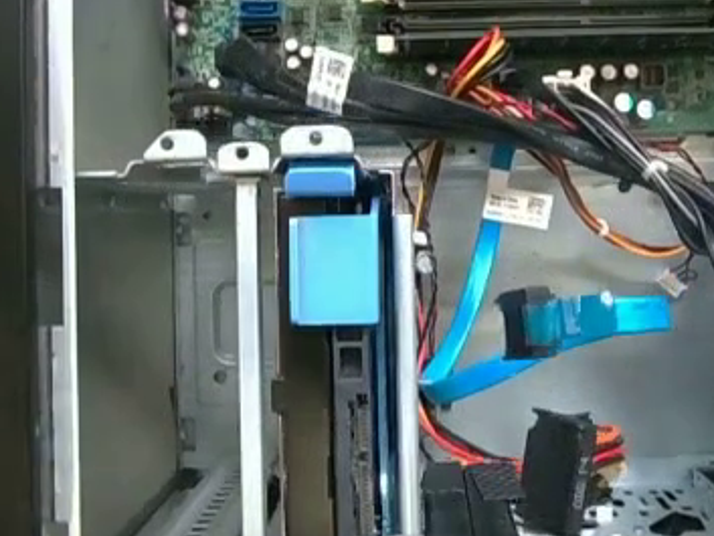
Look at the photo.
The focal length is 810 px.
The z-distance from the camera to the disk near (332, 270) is 196 mm.
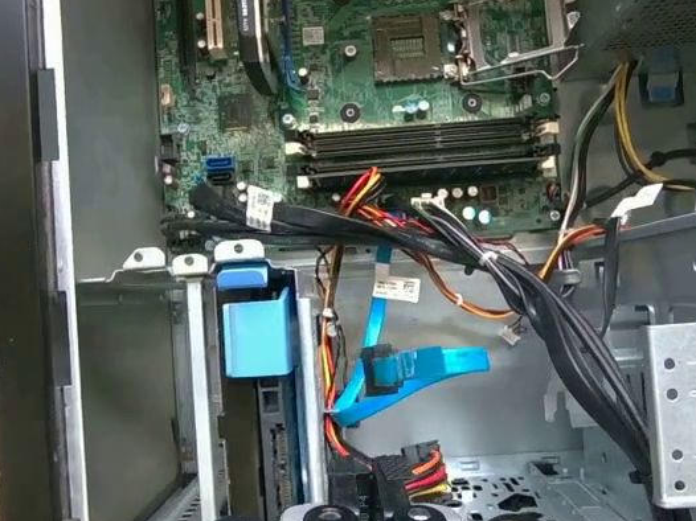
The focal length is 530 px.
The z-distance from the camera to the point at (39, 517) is 163 mm.
